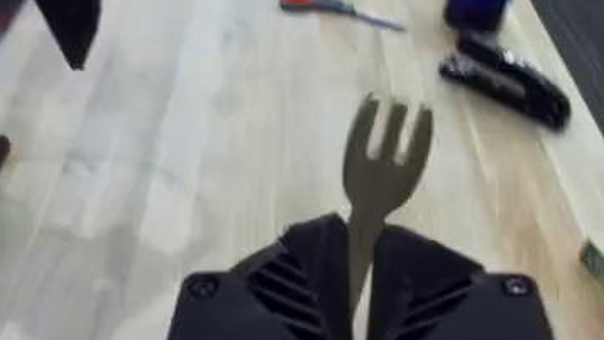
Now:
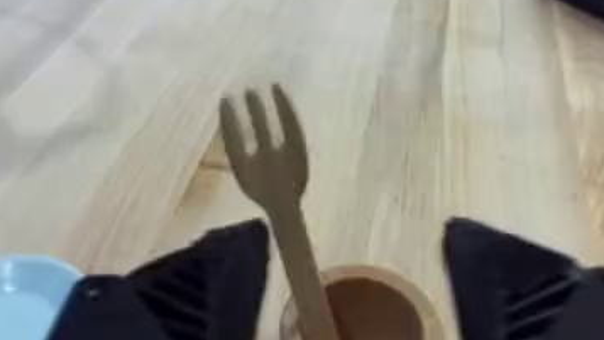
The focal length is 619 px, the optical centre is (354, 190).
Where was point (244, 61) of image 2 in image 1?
[278, 173]
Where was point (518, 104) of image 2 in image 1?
[454, 180]
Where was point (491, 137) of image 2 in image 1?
[443, 208]
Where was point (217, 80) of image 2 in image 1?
[267, 191]
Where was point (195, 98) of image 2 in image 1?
[260, 209]
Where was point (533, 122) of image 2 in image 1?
[465, 193]
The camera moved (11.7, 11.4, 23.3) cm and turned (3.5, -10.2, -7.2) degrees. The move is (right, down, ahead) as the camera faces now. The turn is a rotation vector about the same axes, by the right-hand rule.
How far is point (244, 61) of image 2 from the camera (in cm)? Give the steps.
Same point in image 1: (278, 173)
Lens distortion: small
Corrected for the turn = (278, 173) rotated by (-3.5, 10.2, 7.2) degrees = (389, 208)
Parallax in y = 208 - 61 = 147 px
Pixels from centre = 208 - 190 = 18 px
Depth = (focal length · move down - pixels from centre · move ahead) / parallax = (619 · 11.4 - 18 · 23.3) / 147 = (7056.6 - 419.4) / 147 = 6637.2 / 147 = 45.2 cm
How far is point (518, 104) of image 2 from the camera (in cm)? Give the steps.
Same point in image 1: (454, 180)
Lens distortion: small
Corrected for the turn = (454, 180) rotated by (-3.5, 10.2, 7.2) degrees = (570, 239)
Parallax in y = 239 - 104 = 135 px
Pixels from centre = 239 - 190 = 49 px
Depth = (focal length · move down - pixels from centre · move ahead) / parallax = (619 · 11.4 - 49 · 23.3) / 135 = (7056.6 - 1141.7) / 135 = 5914.9 / 135 = 43.8 cm
